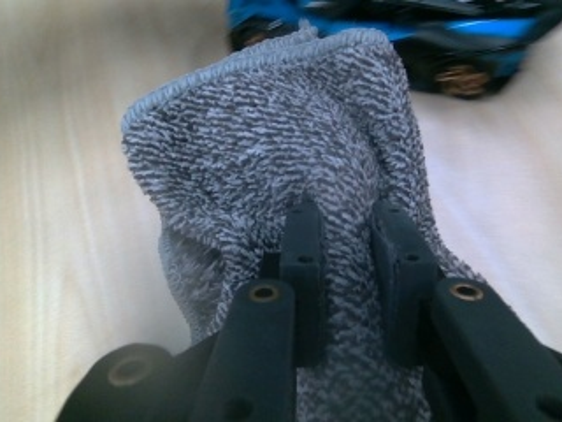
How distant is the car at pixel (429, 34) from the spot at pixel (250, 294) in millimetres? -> 127 millimetres
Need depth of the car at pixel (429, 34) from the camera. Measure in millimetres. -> 139 millimetres
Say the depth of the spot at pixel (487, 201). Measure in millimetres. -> 138 millimetres
